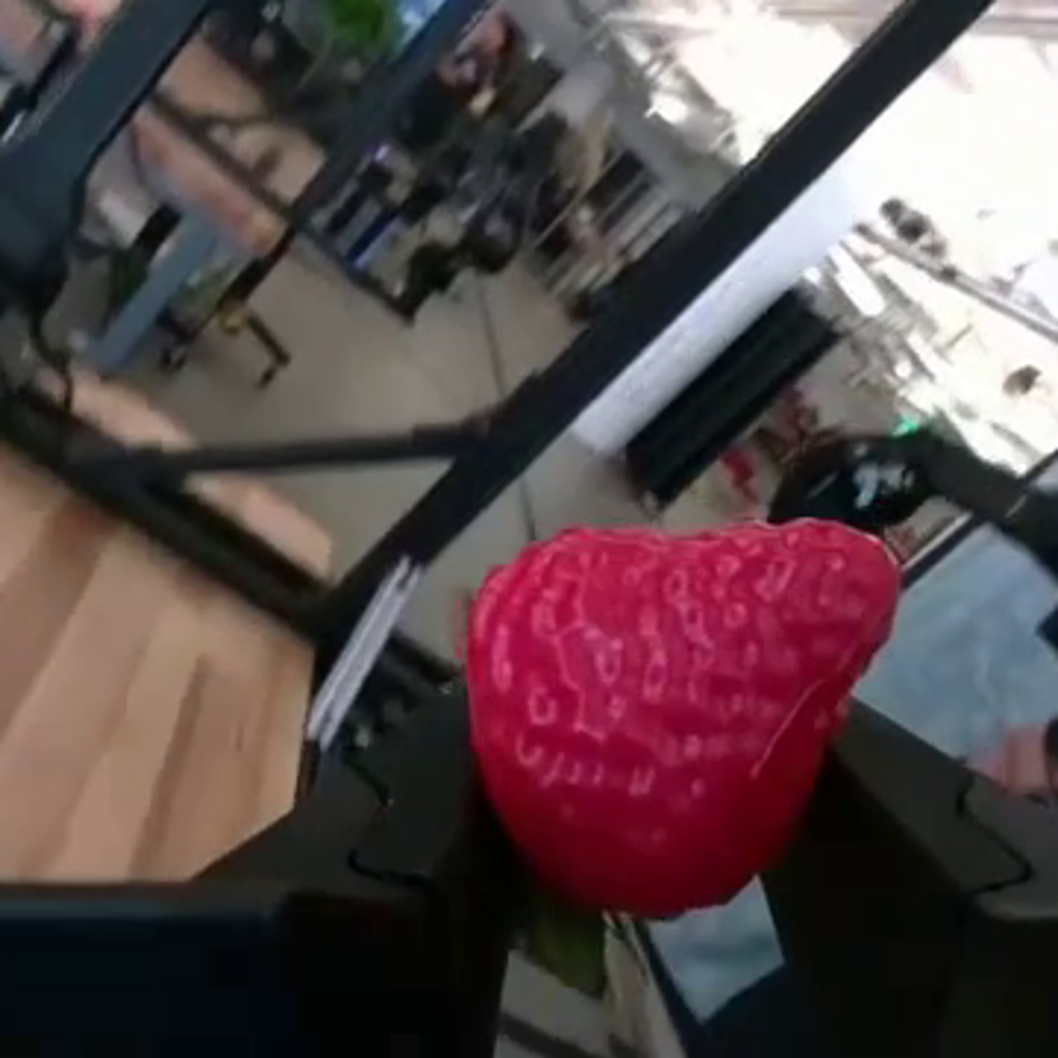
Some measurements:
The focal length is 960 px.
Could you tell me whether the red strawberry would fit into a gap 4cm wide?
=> Yes.
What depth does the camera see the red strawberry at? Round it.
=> 7cm.
